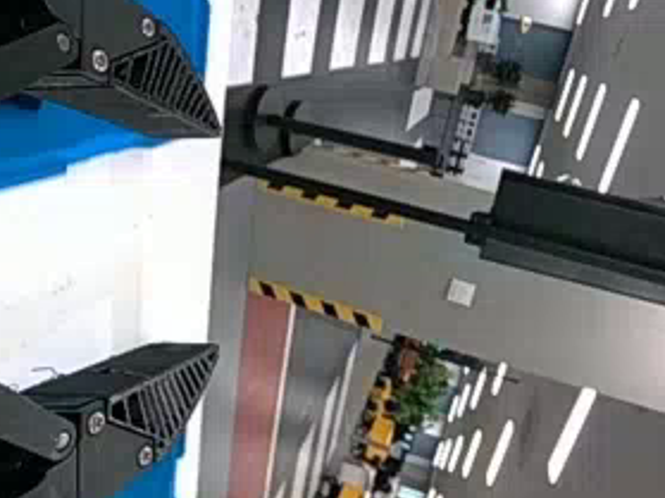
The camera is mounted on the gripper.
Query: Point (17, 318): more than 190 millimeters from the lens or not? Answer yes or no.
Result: Yes
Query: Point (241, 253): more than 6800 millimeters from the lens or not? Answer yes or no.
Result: No
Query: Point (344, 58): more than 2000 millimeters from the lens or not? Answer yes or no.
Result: Yes
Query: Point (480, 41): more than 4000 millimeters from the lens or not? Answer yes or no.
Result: Yes
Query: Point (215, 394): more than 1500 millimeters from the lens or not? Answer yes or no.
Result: Yes
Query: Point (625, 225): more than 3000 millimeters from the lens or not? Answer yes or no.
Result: No
